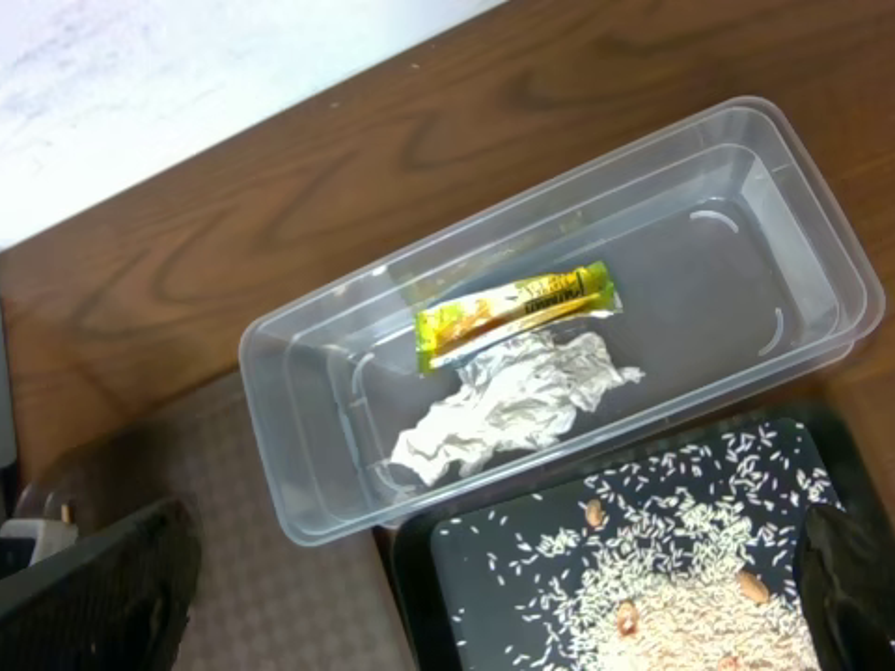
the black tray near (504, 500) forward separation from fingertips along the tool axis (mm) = 243
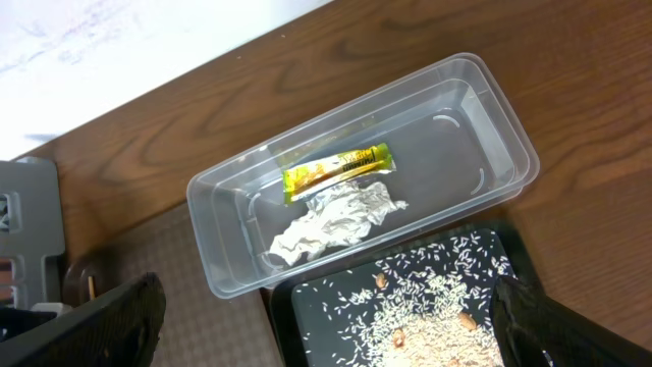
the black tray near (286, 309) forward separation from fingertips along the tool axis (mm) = 229
